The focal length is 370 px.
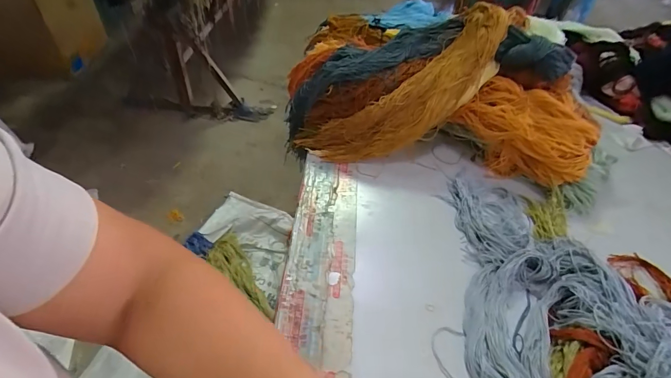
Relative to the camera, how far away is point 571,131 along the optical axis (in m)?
0.53

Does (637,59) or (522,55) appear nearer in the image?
(522,55)

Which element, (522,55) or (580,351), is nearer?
(580,351)

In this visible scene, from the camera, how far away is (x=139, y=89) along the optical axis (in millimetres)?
1719

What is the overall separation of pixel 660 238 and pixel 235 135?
1430 mm

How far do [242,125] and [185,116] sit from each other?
0.27 m

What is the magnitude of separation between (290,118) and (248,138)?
3.216 ft

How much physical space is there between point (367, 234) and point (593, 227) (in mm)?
315

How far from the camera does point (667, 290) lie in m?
0.43

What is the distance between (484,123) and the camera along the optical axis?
1.765 feet

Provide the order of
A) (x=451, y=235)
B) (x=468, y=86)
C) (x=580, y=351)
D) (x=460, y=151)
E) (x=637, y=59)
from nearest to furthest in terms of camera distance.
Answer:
(x=580, y=351) → (x=451, y=235) → (x=468, y=86) → (x=460, y=151) → (x=637, y=59)

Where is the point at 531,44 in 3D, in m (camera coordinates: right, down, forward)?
(0.291, -0.214, 0.543)

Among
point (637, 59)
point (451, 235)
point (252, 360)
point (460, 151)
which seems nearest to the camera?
point (252, 360)

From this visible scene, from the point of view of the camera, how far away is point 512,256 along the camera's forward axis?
43.4 centimetres

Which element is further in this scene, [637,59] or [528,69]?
[637,59]

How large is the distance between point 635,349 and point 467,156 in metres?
0.34

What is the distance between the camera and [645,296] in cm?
39.6

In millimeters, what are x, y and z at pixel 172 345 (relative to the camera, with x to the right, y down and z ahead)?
(-123, 118, 277)

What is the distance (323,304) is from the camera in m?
0.41

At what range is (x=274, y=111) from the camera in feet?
5.54

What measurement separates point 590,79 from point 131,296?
86.4 cm

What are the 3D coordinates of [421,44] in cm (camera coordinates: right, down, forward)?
(13.6, -22.8, 57.8)

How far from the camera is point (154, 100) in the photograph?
1.71 meters
